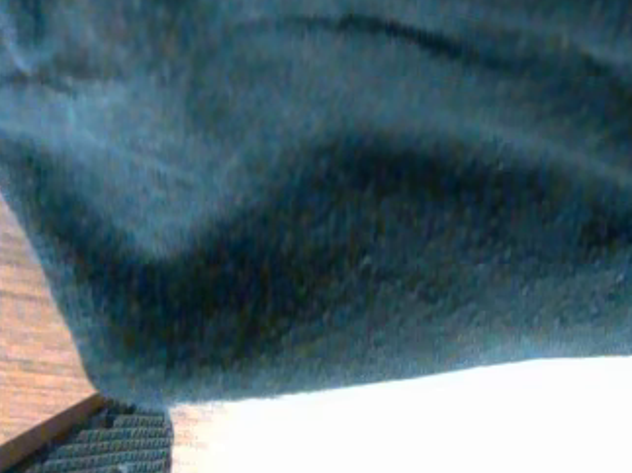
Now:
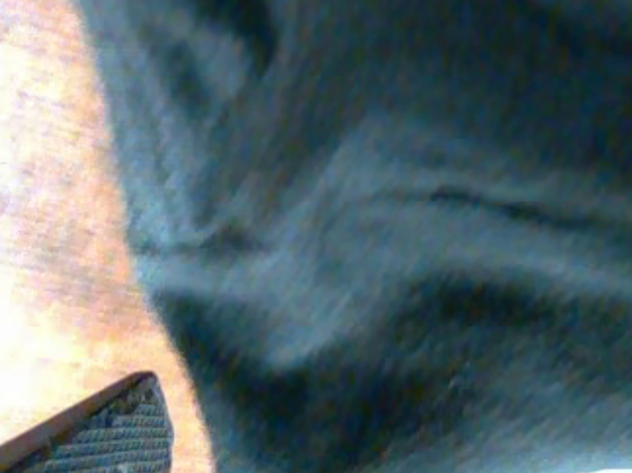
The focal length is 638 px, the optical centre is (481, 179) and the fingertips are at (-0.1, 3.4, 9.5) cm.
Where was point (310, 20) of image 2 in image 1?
out of view
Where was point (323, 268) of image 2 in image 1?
[200, 112]
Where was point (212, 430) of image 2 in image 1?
[66, 317]
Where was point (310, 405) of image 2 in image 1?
[192, 287]
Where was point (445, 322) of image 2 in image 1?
[356, 193]
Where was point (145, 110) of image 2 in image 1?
out of view
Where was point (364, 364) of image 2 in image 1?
[259, 242]
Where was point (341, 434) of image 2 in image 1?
[230, 321]
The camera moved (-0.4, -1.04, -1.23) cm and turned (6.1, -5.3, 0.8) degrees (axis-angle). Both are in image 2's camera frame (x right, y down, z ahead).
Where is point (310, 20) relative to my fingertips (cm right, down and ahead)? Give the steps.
Match in image 1: out of view, so can't triangulate
Depth ≈ 8.5 cm
Right of the camera = (x - centre x) · depth / focal length = (310 - 481) · 8.5 / 638 = -2.3 cm
Down from the camera = (y - centre y) · depth / focal length = (20 - 179) · 8.5 / 638 = -2.1 cm
Offset = (right, down, depth) - fingertips = (-2.3, -2.1, 8.5) - (-0.1, 3.4, 9.5) = (-2.2, -5.5, -1.0) cm
Between the fingers? no
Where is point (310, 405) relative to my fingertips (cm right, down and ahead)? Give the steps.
Match in image 1: (192, 287)
Lens distortion: small
Corrected for the turn = (192, 287) rotated by (-6.1, 5.3, -0.8) degrees = (257, 357)
Parallax in x = 257 - 310 = -53 px
Pixels from centre = 257 - 481 = -224 px
Depth = (focal length · move right - pixels from centre · move ahead) / parallax = (638 · (-0.4) - (-224) · (-1.23)) / (-53) = (-255.2 - 275.52) / (-53) = -530.72 / (-53) = 10.0 cm
Right of the camera = (x - centre x) · depth / focal length = (310 - 481) · 10.0 / 638 = -2.7 cm
Down from the camera = (y - centre y) · depth / focal length = (405 - 179) · 10.0 / 638 = 3.5 cm
Offset = (right, down, depth) - fingertips = (-2.7, 3.5, 10.0) - (-0.1, 3.4, 9.5) = (-2.6, 0.1, 0.5) cm
Between the fingers? maybe
